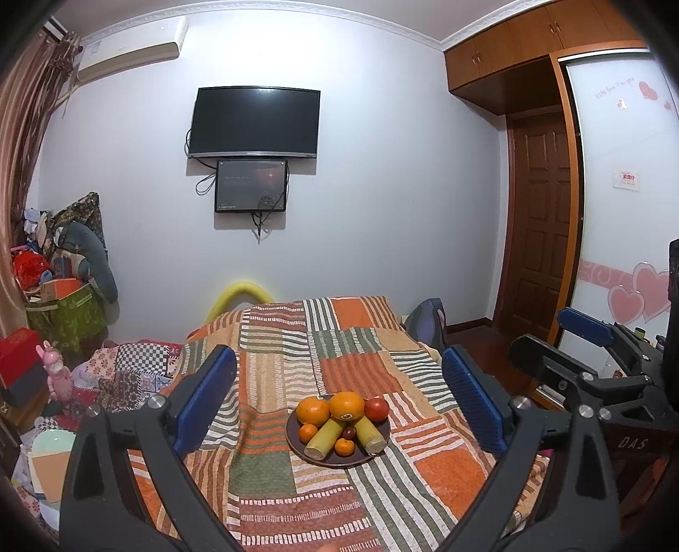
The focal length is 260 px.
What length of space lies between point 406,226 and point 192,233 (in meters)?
1.357

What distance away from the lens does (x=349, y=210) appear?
1562mm

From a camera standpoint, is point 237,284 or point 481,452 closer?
point 481,452

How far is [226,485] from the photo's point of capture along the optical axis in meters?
0.265

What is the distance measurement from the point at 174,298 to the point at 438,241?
1.833 m

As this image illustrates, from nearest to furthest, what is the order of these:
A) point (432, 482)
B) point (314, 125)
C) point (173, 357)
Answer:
point (432, 482), point (173, 357), point (314, 125)

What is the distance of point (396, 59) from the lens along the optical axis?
139.7cm

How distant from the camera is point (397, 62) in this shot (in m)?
1.407

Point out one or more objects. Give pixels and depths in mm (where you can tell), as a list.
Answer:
- red tomato [377, 408]: 434 mm
- TV [254, 122]: 1201 mm
- dark round plate [296, 443]: 384 mm
- dark small fruit [349, 432]: 388 mm
- wooden door [539, 221]: 1609 mm
- wardrobe [623, 190]

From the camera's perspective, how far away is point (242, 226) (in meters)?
1.382

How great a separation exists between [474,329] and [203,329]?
2236mm

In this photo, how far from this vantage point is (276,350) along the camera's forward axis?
661 mm

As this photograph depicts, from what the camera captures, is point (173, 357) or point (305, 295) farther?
point (305, 295)

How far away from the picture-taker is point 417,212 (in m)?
1.717

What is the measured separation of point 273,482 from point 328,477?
88 mm

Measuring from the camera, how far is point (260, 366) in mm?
603

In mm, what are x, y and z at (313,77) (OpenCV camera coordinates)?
(-166, -1230, 1283)

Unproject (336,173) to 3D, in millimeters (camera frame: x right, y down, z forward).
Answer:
(-22, -606, 1484)
